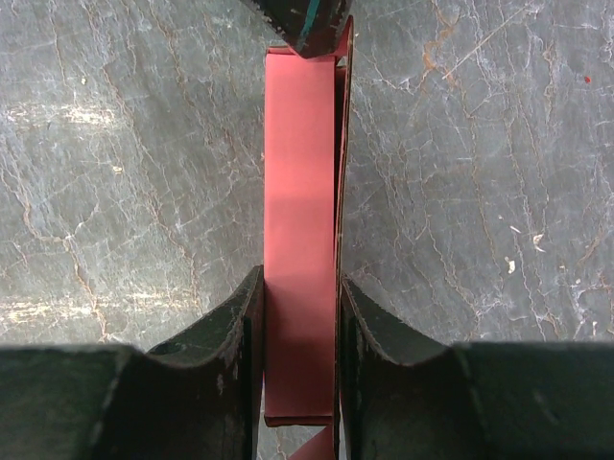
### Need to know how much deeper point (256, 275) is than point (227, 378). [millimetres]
Relative to the camera, point (256, 275) is deeper than point (227, 378) by 73 mm.

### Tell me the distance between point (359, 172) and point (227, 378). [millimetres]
distance from point (359, 172) to point (227, 378) is roughly 166 mm

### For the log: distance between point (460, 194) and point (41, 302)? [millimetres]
The distance separating point (460, 194) and point (41, 302) is roughly 233 mm.

